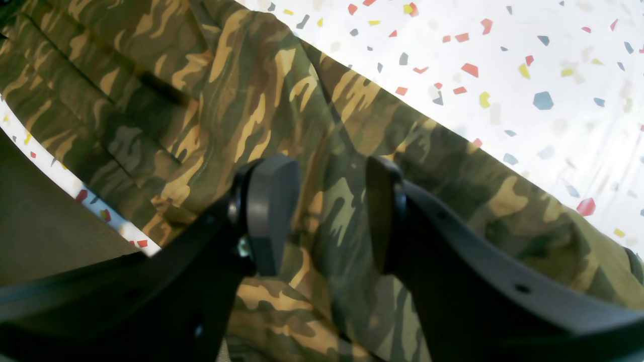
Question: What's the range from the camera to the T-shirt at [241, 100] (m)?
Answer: 0.233

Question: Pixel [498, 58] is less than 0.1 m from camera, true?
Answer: No

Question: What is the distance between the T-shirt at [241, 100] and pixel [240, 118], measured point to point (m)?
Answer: 0.015

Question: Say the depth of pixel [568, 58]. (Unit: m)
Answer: 0.217

